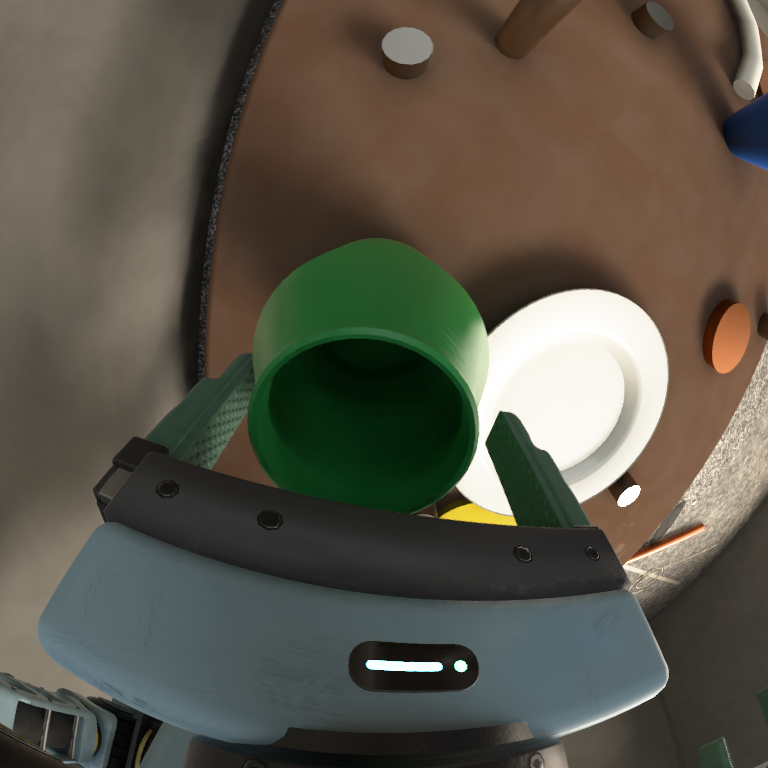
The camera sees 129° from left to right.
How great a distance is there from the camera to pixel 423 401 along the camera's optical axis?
0.571ft

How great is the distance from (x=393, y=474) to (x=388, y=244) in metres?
0.087

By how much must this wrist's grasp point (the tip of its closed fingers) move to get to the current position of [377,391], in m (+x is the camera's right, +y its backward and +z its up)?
(-0.002, -0.050, 0.004)

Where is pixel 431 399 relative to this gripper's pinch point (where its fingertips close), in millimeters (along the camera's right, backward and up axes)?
(25, -17, 1)

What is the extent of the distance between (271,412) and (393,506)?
54 mm

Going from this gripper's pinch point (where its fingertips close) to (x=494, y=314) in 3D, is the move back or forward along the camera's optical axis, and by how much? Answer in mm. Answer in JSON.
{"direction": "forward", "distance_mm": 58}

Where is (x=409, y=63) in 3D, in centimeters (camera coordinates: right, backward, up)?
(1.4, -12.5, 17.1)

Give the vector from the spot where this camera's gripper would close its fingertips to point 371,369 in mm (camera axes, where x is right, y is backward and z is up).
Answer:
(-7, -71, 18)

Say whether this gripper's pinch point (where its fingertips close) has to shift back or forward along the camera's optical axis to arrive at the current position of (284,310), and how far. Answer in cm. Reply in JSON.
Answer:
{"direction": "back", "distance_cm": 5.7}

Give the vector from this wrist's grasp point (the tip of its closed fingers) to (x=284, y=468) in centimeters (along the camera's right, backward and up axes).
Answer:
(-2.8, 5.7, -1.6)

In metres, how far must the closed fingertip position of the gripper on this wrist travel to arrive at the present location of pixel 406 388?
0.047

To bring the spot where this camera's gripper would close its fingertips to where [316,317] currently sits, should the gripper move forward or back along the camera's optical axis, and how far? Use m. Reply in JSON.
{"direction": "back", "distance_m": 0.069}

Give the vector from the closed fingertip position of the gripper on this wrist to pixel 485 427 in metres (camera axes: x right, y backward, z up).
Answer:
(0.075, -0.084, -0.023)

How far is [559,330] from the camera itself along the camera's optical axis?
0.199m

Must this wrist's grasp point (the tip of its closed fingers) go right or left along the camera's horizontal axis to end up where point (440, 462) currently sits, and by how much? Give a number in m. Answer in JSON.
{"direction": "right", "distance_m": 0.019}

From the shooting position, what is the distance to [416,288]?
0.093 m

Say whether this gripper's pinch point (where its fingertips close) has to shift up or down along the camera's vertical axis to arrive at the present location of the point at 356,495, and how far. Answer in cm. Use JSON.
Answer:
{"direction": "down", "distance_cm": 2.7}

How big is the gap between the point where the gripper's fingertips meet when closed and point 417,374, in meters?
0.058

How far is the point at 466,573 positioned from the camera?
0.054 m

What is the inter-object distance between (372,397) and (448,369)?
0.123m
